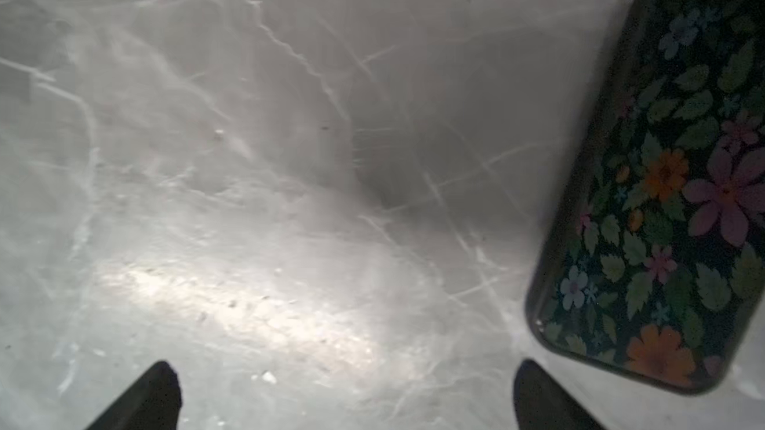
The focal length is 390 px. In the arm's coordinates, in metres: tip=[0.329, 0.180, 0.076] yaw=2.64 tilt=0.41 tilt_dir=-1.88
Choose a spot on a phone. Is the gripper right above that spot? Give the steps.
Phone: pixel (710, 159)
Where the gripper would land: (347, 280)
Offset right in the image ≈ 0.128 m
Offset up in the image ≈ 0.047 m
Image right, in the arm's axes = (cos(yaw), sin(yaw)) = (cos(2.64), sin(2.64)) = (-0.877, 0.481)
Image up, in the arm's axes = (-sin(yaw), cos(yaw)) = (-0.481, -0.877)
Move = offset right × image right + offset up × image up = 0.128 × (-0.877, 0.481) + 0.047 × (-0.481, -0.877) = (-0.135, 0.020) m
Target = tip + move = (0.329, 0.180) + (-0.135, 0.020) = (0.194, 0.200) m
Distance to move = √((-0.135)² + 0.020²) = 0.136 m
Lined up (within 0.02 m)? 0.136 ≥ 0.02, so no
